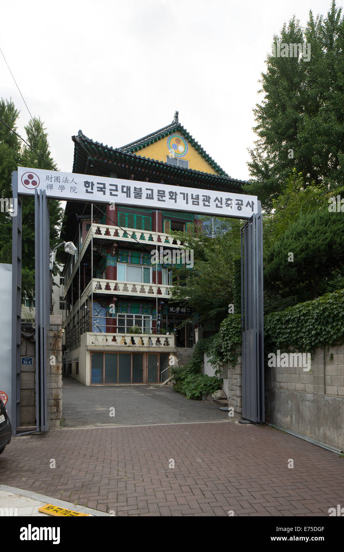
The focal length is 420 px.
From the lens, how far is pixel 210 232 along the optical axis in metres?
22.3

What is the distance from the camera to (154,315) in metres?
28.6

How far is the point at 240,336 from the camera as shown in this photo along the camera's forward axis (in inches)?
443

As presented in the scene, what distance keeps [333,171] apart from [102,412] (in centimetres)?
1429

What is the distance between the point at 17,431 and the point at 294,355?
6.24m

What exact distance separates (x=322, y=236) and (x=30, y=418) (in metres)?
8.06

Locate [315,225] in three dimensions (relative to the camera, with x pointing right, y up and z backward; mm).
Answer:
(3655, 1287, -10719)

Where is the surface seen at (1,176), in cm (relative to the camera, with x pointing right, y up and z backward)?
(-780, 453, -1927)

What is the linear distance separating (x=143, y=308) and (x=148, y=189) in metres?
18.6

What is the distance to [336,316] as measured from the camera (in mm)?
7875

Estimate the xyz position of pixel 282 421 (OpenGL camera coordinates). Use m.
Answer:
(2.59, -3.41, -9.85)

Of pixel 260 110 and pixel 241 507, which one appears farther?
pixel 260 110

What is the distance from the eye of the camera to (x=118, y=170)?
26.5 m

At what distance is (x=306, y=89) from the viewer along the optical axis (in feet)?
73.4

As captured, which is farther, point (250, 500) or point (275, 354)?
point (275, 354)

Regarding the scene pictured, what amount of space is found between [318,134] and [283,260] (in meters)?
11.6

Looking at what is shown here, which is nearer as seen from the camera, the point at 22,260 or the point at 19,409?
the point at 19,409

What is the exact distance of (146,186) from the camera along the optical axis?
1026 cm

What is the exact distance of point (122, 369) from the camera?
2492 centimetres

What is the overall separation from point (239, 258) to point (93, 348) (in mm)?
14046

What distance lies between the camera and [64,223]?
35250mm
